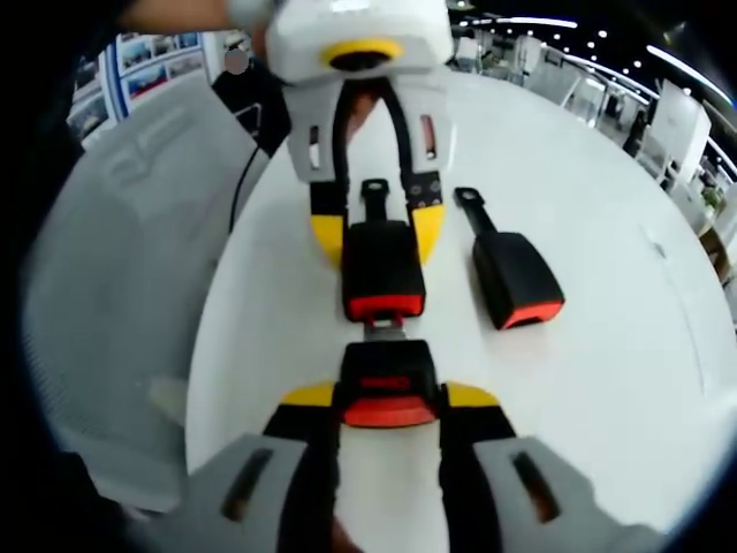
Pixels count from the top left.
[request] Which of the spot at (179, 304) and the spot at (423, 474) is at the greater distance from the camera?
[A] the spot at (179, 304) [B] the spot at (423, 474)
[reply] A
[request] Guess how far the spot at (258, 432) is from the lens.
[A] 23.0 cm [B] 2.8 cm [C] 11.3 cm [D] 5.6 cm
[reply] C
[request] Between the spot at (242, 290) and the spot at (179, 304), what's the distance?
[A] 4.1 cm [B] 11.7 cm [C] 6.9 cm [D] 19.7 cm
[reply] C
[request] The spot at (420, 324) is it farther from camera than the spot at (238, 266)?
[A] Yes [B] No
[reply] B
[request] The spot at (222, 136) is less than 9 cm from camera, true?
[A] Yes [B] No
[reply] B
[request] What is the depth value of the spot at (242, 290)?
[A] 7.6 cm [B] 11.5 cm [C] 26.1 cm [D] 17.3 cm
[reply] D
[request] Not the pixel distance, the real one: how far is the spot at (238, 266) from the spot at (222, 136)?
[A] 8.7 cm [B] 40.8 cm [C] 18.8 cm
[reply] C
